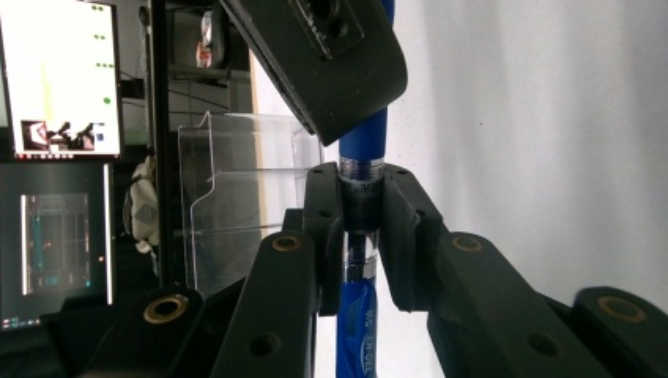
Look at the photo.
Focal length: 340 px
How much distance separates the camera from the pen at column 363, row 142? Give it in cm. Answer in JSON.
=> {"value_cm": 9.3}
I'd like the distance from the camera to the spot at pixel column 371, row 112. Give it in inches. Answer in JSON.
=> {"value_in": 2.9}
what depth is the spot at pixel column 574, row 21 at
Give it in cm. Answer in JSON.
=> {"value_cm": 11.3}
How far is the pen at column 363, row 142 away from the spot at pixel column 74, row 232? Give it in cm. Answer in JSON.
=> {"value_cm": 152.7}
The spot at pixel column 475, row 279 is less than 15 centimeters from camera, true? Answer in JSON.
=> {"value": true}
